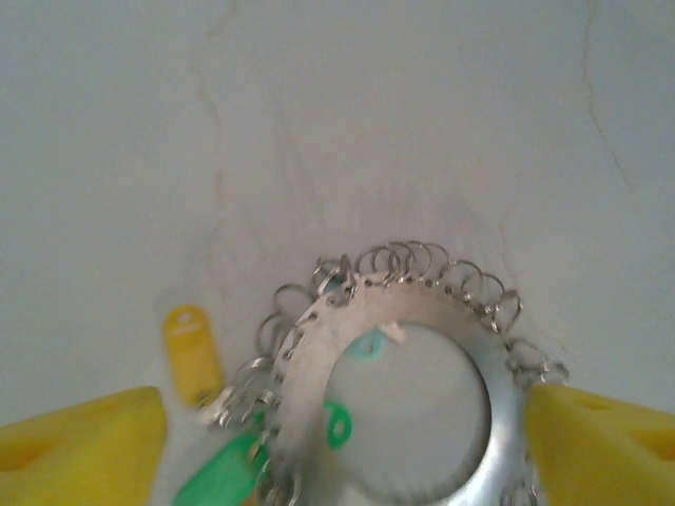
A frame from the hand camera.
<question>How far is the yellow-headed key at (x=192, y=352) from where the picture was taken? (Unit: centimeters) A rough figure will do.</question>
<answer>20 cm</answer>
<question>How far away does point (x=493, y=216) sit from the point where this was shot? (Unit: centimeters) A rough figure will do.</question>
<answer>25 cm</answer>
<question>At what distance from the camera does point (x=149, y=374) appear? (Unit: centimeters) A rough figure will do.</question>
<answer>19 cm</answer>
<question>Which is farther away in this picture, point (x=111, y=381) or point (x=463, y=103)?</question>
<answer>Point (x=463, y=103)</answer>
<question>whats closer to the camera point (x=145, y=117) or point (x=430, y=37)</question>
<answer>Point (x=145, y=117)</answer>
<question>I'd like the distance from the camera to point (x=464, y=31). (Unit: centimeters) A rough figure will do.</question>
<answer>28 cm</answer>
